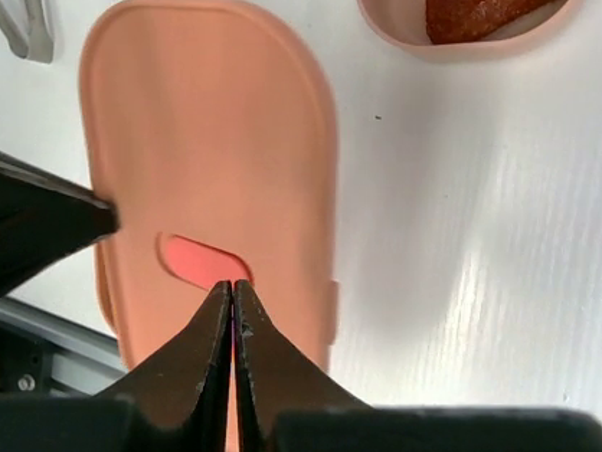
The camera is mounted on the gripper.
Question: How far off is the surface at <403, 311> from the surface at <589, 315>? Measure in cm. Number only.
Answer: 8.9

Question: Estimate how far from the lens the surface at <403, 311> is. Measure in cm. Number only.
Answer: 32.2

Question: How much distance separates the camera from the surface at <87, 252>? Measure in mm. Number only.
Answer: 418

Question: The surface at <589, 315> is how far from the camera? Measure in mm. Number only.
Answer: 285

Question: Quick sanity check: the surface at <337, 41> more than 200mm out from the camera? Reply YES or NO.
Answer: YES

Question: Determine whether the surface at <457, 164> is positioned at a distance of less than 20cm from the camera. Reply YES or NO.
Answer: NO

